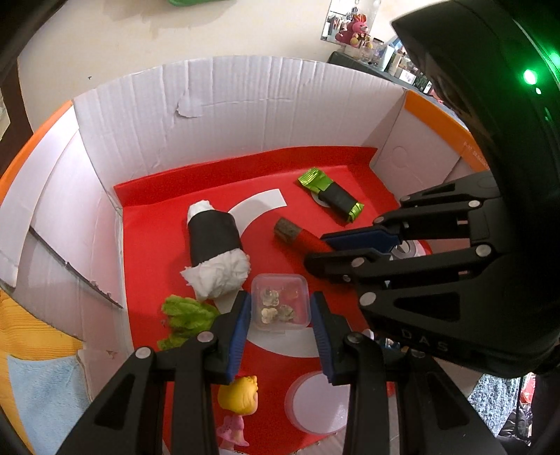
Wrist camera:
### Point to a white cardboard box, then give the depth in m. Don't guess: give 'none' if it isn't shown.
[224, 98], 0.114 m

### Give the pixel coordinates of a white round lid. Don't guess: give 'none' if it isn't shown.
[314, 405]

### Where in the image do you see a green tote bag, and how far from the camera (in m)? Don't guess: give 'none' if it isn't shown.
none

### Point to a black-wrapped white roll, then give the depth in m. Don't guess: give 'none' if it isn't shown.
[216, 248], 0.119 m

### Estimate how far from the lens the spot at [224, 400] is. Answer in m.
about 0.079 m

